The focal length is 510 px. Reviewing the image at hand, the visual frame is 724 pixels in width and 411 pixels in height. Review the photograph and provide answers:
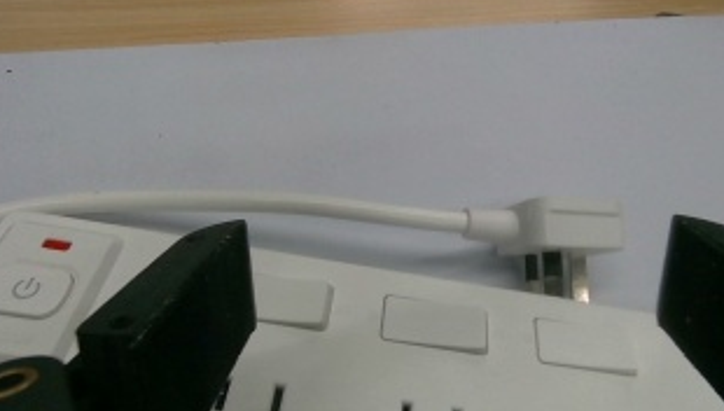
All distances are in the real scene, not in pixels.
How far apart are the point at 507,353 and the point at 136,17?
10.28 inches

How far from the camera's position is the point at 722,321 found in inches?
3.01

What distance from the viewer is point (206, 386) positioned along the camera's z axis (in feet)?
0.264

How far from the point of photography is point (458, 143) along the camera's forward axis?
224mm

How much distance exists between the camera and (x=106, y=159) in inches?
7.60

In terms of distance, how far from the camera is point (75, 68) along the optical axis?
0.726 feet

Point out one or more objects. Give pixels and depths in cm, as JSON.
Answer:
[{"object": "power button", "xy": [22, 288], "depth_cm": 12.9}, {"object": "flat white plug", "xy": [557, 227], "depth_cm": 15.5}]

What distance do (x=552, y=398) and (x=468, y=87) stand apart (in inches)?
6.42

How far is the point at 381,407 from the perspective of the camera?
12.2 centimetres

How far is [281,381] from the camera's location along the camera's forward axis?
124mm

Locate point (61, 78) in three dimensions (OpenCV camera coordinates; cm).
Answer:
(-12.1, -5.2, 21.6)

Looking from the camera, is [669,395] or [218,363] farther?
[669,395]

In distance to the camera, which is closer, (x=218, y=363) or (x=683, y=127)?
(x=218, y=363)

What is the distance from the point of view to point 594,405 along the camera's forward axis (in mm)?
128

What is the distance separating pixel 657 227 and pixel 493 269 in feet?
0.271

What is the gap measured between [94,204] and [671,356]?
184 mm

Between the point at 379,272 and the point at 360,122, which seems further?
the point at 360,122

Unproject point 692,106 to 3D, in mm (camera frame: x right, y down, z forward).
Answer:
(184, -55, 267)
